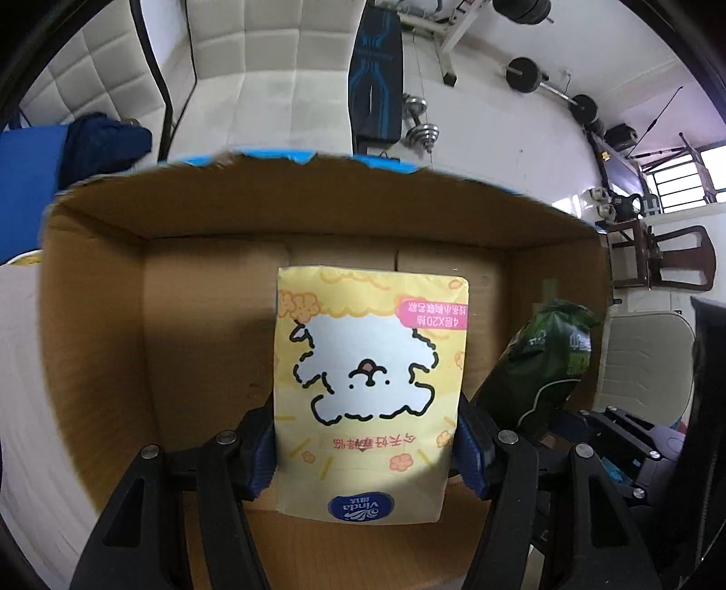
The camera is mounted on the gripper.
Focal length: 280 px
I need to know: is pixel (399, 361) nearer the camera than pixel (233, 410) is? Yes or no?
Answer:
Yes.
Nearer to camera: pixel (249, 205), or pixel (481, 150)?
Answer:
Pixel (249, 205).
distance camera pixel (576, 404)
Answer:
156 millimetres.
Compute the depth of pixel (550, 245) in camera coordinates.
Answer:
169 millimetres.
